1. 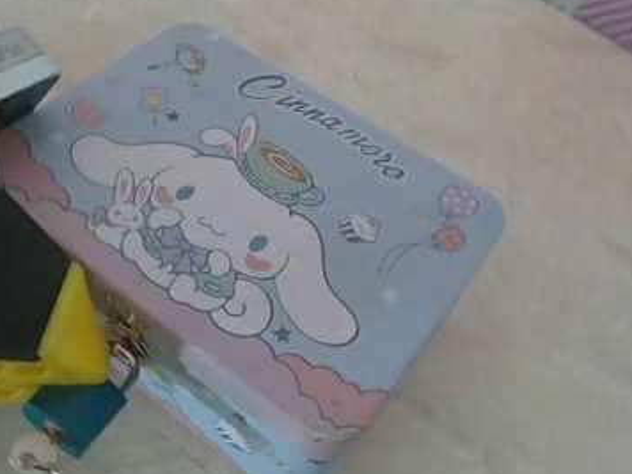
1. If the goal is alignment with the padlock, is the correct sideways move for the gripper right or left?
left
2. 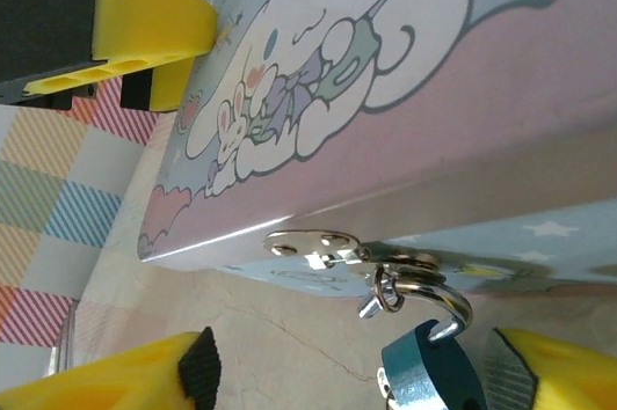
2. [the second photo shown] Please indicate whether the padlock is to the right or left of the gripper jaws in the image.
right
